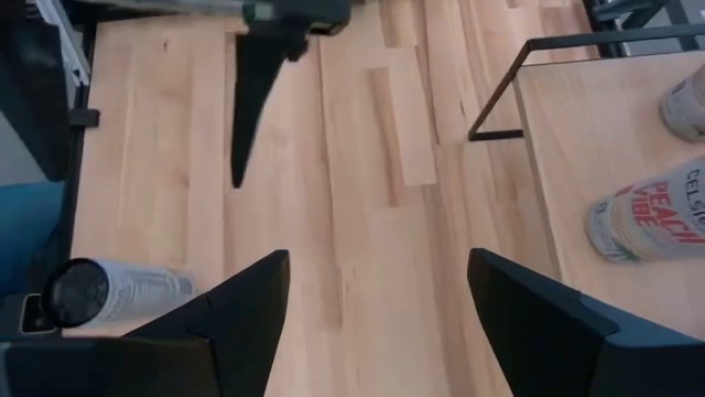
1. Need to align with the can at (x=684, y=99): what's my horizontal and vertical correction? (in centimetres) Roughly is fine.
Correction is 25 centimetres to the right and 3 centimetres up.
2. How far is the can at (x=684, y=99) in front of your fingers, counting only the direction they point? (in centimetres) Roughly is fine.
About 20 centimetres, forward only.
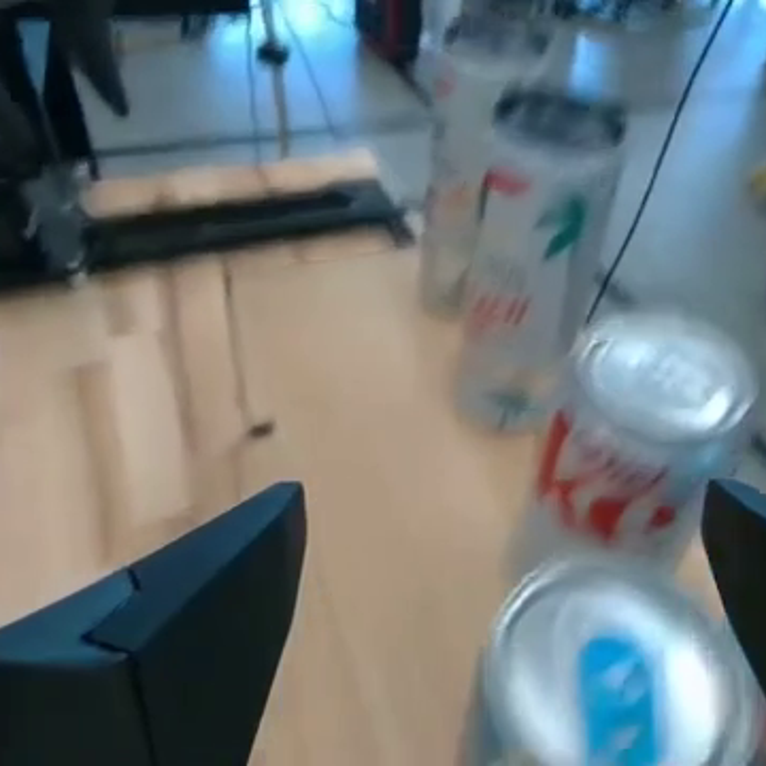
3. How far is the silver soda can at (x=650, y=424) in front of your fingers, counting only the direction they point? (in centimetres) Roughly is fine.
About 9 centimetres, forward only.
